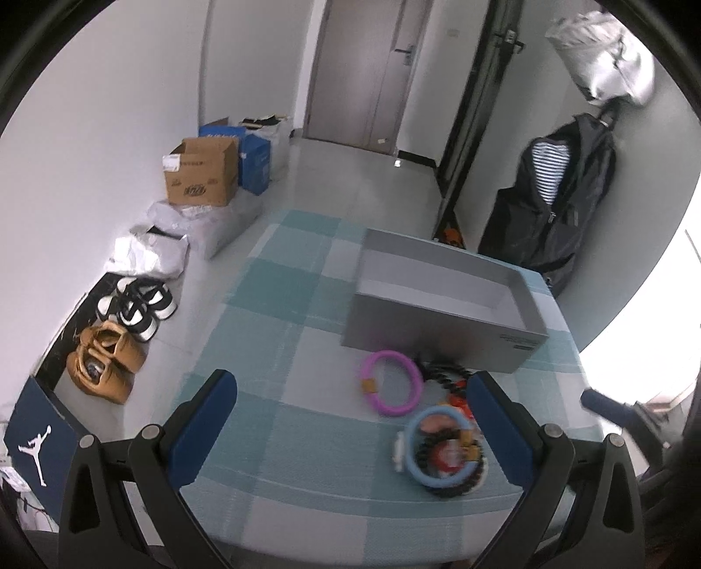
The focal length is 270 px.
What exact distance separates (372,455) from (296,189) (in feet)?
4.60

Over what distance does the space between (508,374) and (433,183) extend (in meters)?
1.95

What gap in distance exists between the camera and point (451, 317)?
189 mm

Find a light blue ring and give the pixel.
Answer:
[432,447]

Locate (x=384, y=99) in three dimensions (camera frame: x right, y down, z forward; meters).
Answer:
(0.287, -1.689, 1.814)

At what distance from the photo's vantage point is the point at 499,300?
0.28m

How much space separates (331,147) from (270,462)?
235.9 cm

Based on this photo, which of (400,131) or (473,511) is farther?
(400,131)

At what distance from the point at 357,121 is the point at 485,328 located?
2.39 meters

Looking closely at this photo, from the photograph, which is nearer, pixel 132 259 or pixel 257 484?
pixel 257 484

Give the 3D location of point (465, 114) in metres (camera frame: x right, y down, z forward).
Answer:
(0.874, -1.396, 1.547)

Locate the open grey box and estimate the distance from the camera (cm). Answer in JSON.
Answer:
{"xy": [443, 302], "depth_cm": 28.9}

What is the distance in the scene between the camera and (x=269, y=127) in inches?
43.23

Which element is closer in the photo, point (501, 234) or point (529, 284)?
point (529, 284)

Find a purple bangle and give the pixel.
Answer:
(391,382)

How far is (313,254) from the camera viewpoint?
1.011 ft

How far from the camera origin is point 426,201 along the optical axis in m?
1.55

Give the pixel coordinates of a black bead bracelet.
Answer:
(443, 372)

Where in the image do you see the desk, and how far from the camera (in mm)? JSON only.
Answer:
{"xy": [281, 307], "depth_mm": 244}

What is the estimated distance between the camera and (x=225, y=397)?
9.3cm

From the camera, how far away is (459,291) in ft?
0.94

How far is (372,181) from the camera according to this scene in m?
1.61
